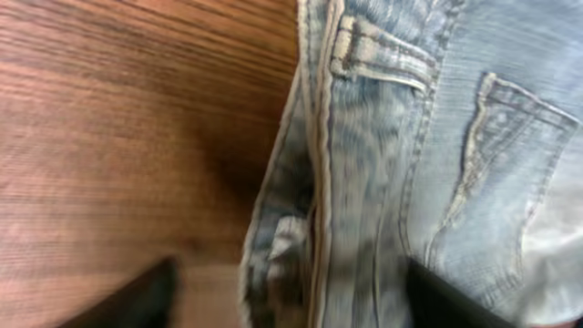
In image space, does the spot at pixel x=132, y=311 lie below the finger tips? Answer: Yes.
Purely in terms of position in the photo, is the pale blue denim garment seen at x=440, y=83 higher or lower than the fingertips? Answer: Higher.
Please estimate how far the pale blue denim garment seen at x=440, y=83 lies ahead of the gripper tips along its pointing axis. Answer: ~2.8 inches.
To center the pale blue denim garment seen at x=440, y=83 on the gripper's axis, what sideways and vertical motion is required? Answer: Right: 2.8 inches, then up: 1.8 inches.
